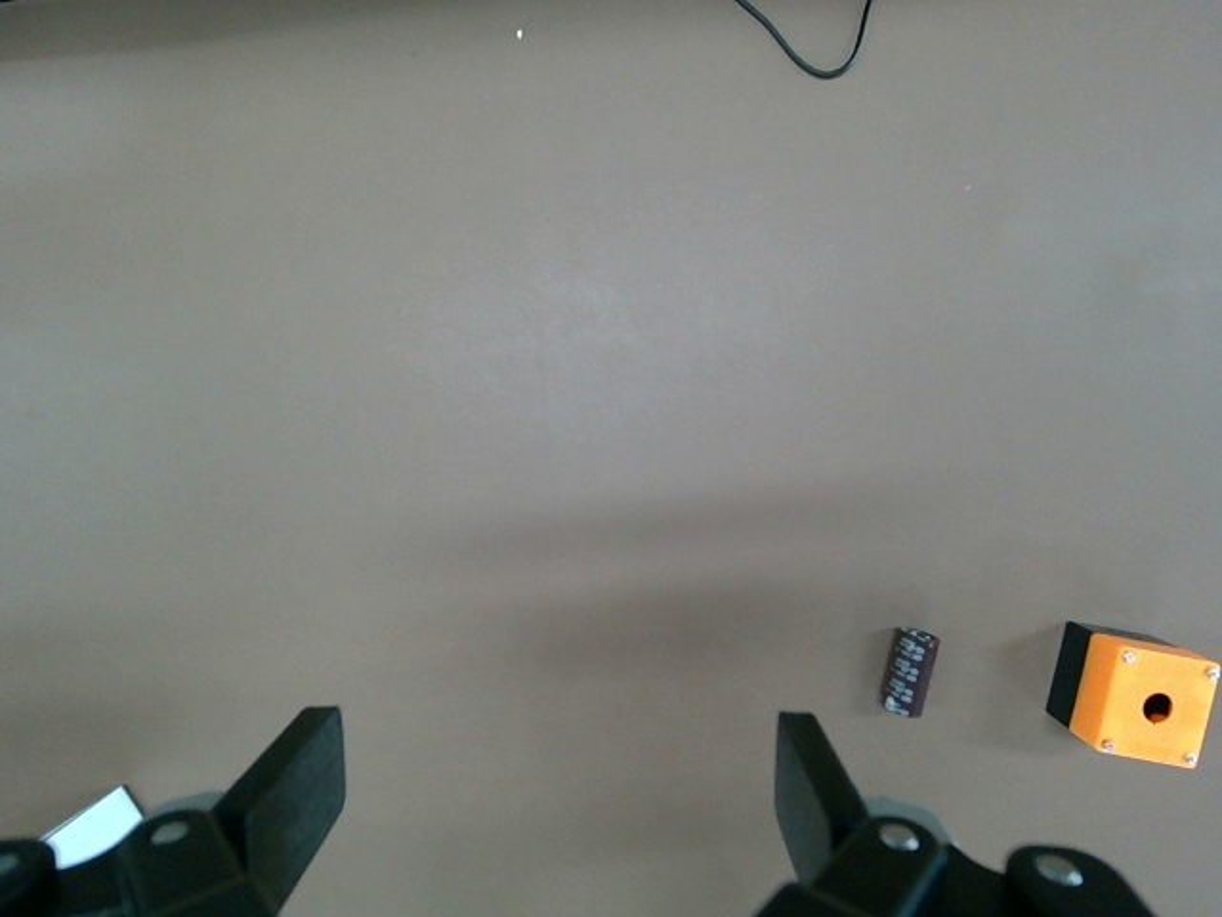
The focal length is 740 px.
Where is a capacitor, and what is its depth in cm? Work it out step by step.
Location: (913, 673)
Edges: (897, 715), (918, 630)
Span in the image = √((918 - 897)² + (715 - 630)²) = 88 px
Real span ≈ 6.7 cm
Distance = focal length · real span / span in the image = 740 · 6.7 / 88 = 56.3 cm
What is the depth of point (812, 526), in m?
0.569
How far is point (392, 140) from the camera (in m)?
0.549
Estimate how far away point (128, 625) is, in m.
0.579
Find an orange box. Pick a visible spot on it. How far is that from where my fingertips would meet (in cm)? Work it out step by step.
Where the fingertips would meet: pixel (567, 730), depth ≈ 16.4 cm
Orange box: pixel (1135, 692), depth ≈ 52.0 cm
Forward = object depth - fingertip depth = 52.0 - 16.4 = 35.6 cm
Right of the fingertips ≈ 38.0 cm
Down from the fingertips ≈ 10.5 cm
Distance = √(forward² + right² + down²) = √(35.6² + 38.0² + 10.5²) = 53.1 cm
